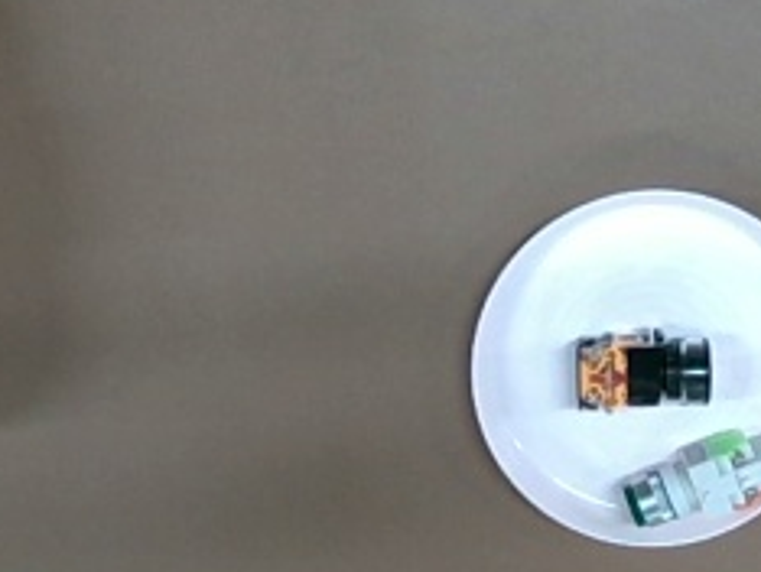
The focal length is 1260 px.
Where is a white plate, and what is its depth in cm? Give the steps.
Location: (639, 261)
Endpoints: (655, 193), (655, 544)
Apparent size = 544 - 193 = 351 px
Actual size ≈ 18.0 cm
Distance = focal length × actual size / apparent size = 1260 × 18.0 / 351 = 64.6 cm
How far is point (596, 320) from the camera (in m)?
0.641
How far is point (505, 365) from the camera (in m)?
0.644
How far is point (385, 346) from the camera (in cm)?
65.3
